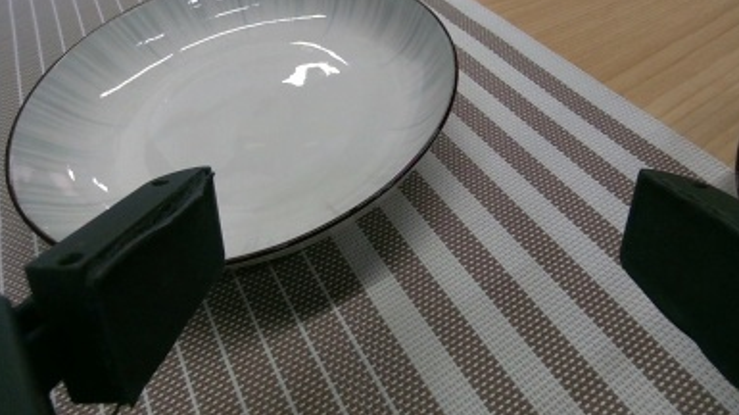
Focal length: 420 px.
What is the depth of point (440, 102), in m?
0.160
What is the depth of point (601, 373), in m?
0.126
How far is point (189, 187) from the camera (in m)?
0.083
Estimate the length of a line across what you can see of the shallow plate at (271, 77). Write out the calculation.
Real size ≈ 17.1 cm
Edges: (13, 192), (451, 46)
Size in the image = √((451 - 13)² + (192 - 46)²) = 462 px
